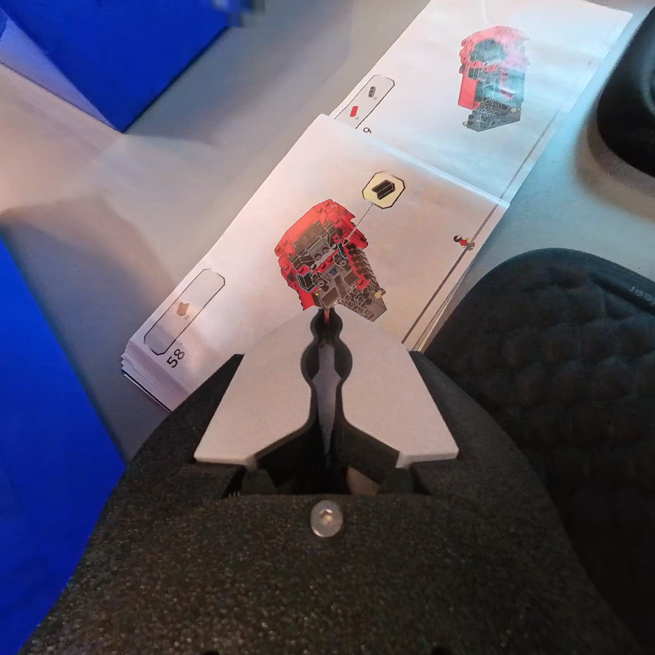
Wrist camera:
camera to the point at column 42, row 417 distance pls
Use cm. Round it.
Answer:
About 11 cm.
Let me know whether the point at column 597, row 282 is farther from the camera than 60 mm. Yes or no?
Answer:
Yes.
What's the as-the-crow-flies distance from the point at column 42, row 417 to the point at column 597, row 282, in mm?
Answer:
They're about 245 mm apart.
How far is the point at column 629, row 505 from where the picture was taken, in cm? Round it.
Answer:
It's roughly 10 cm from the lens.
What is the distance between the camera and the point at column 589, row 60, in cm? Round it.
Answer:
18 cm, roughly.
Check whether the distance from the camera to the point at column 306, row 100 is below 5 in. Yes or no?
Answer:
No.
